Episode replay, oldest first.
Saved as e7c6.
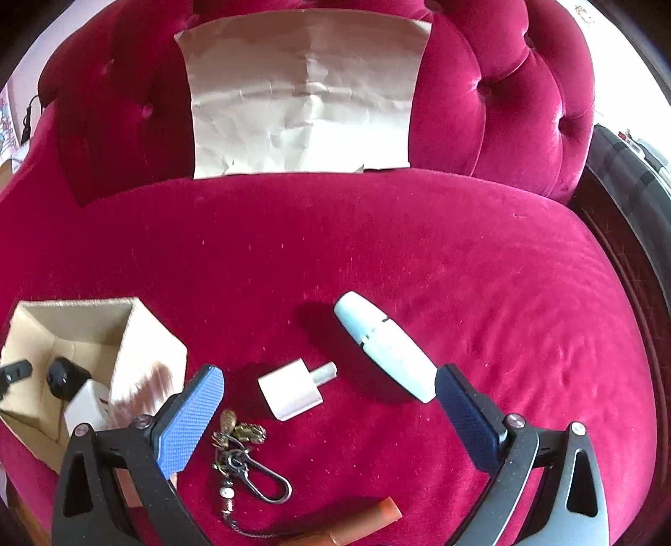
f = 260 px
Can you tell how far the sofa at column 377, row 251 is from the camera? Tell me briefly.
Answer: Depth: 224 mm.
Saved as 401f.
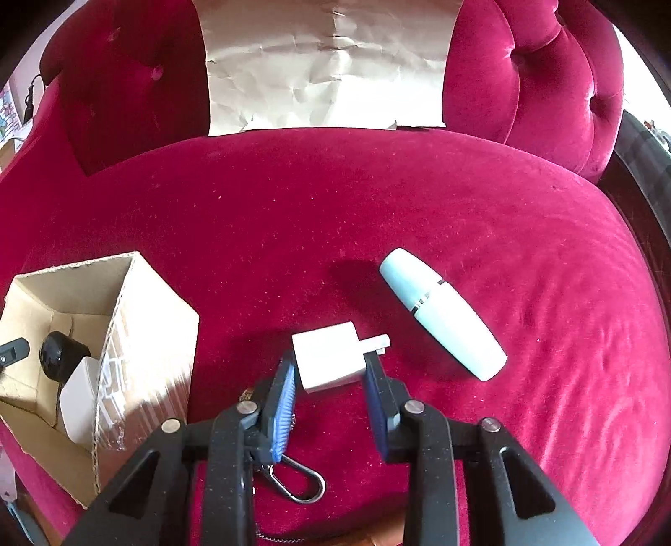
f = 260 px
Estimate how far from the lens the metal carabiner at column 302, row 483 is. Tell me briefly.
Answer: Somewhere near 107 mm.
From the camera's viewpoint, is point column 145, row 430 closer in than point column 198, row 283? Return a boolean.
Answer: True
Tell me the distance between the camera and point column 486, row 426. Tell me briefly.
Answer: Approximately 63 mm.
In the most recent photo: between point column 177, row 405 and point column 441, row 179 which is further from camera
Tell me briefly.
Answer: Point column 441, row 179.
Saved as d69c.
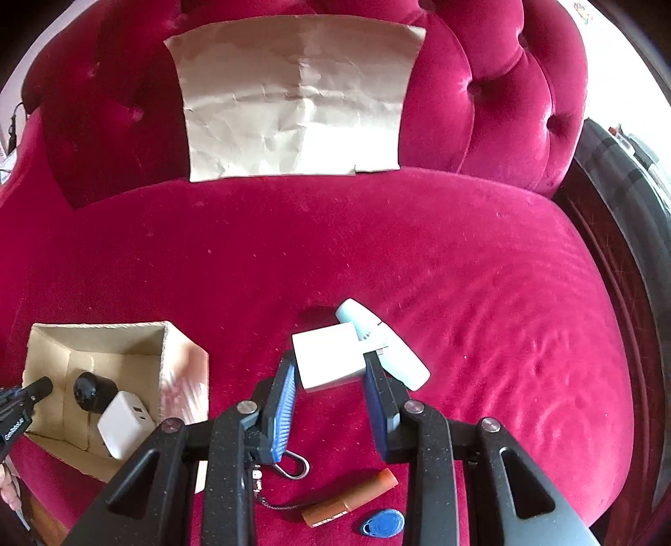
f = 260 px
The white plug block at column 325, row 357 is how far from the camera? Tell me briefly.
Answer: Depth: 112 mm.
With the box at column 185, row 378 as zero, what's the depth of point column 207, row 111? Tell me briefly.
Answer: It's 109 mm farther away.
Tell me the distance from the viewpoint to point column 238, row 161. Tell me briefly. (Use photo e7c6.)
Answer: Depth: 311 mm.
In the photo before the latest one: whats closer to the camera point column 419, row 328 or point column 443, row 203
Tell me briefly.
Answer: Looks like point column 419, row 328.
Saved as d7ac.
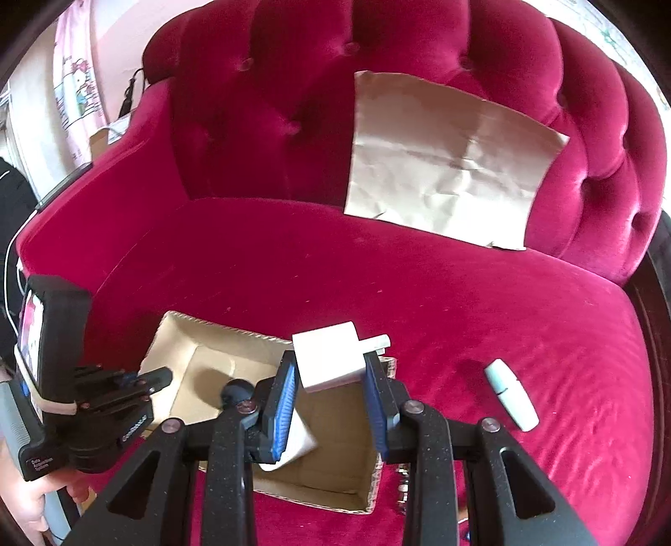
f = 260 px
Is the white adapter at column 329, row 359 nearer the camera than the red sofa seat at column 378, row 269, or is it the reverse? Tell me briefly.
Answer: That's the white adapter.
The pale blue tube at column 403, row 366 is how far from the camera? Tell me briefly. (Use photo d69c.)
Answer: It's roughly 186 mm from the lens.
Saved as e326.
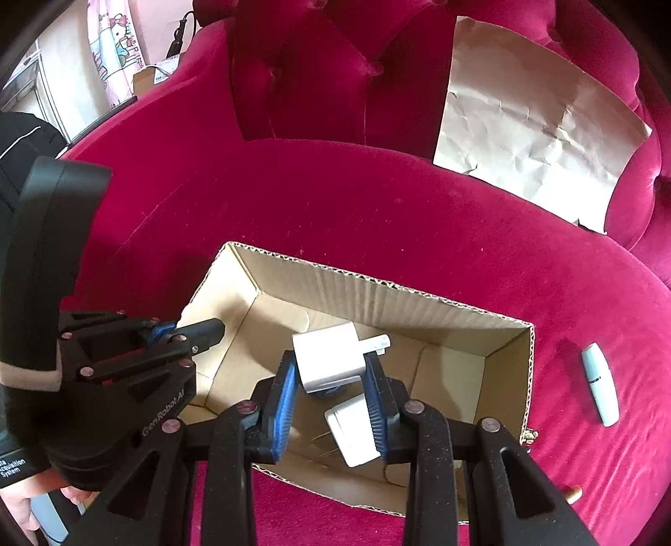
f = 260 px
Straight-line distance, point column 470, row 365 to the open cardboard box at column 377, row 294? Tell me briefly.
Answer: Around 100 mm, point to point.
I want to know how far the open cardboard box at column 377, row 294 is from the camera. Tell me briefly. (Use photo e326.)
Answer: Close to 156 mm.
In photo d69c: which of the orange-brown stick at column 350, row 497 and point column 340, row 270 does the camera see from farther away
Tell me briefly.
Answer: Point column 340, row 270 sits farther back.
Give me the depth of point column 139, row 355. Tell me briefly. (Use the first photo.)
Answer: I'd estimate 112 mm.
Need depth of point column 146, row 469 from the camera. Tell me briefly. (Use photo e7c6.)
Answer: Close to 43 mm.
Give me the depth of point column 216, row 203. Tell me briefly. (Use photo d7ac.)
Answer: Maybe 457 mm.
